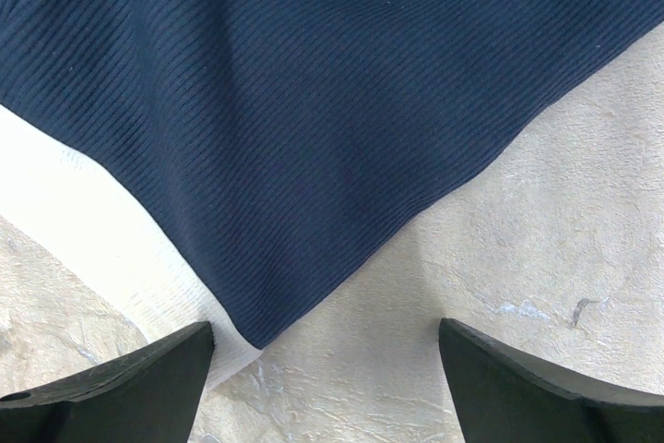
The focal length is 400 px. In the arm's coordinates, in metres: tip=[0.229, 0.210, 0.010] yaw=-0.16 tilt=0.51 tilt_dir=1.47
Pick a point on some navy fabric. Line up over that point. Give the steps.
Navy fabric: pixel (288, 119)
Spot straight below the gripper: (323, 314)
Gap right in the picture ≈ -0.011 m
Gap up in the picture ≈ 0.072 m
Picture right, in the arm's axes = (cos(yaw), sin(yaw)) = (cos(-0.16), sin(-0.16)) = (0.987, -0.159)
Picture up, in the arm's axes = (-sin(yaw), cos(yaw)) = (0.159, 0.987)
Move = gap right · picture right + gap up · picture up = -0.011 · (0.987, -0.159) + 0.072 · (0.159, 0.987) = (0.001, 0.073) m
Goal = tip + move = (0.229, 0.210) + (0.001, 0.073) = (0.230, 0.283) m
Length of the move = √(0.001² + 0.073²) = 0.073 m
Lined up before the move (within 0.02 m)? 0.073 ≥ 0.02, so no
